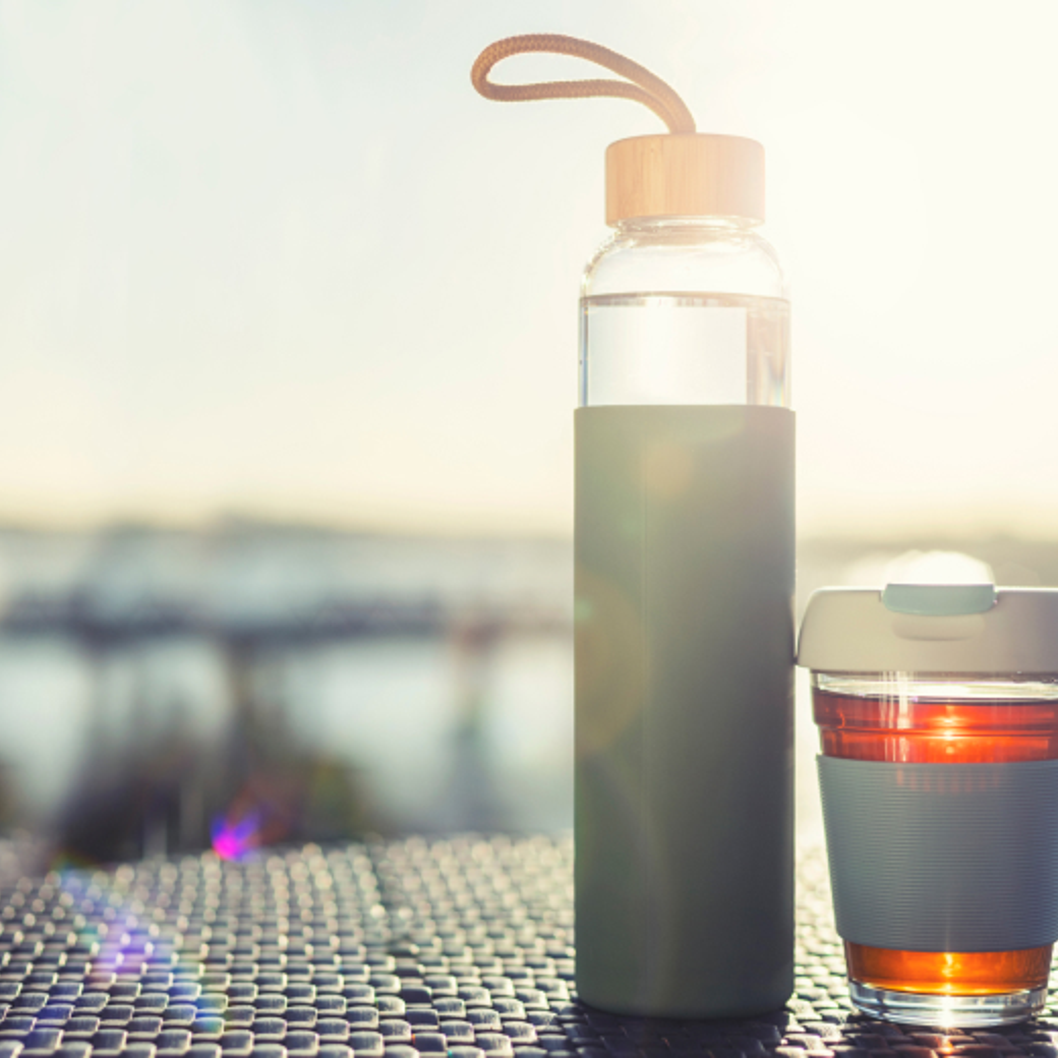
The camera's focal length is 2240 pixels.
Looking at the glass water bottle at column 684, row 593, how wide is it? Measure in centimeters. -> ~6.5 centimeters.
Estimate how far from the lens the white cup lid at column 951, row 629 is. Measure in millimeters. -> ~644 millimeters.
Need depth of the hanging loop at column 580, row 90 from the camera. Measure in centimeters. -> ~71.4 centimeters.
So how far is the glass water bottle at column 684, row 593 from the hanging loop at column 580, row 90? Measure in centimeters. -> ~16.7 centimeters.
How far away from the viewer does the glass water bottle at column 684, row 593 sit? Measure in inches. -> ~26.7 inches.
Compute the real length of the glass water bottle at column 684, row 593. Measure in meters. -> ~0.267 meters.
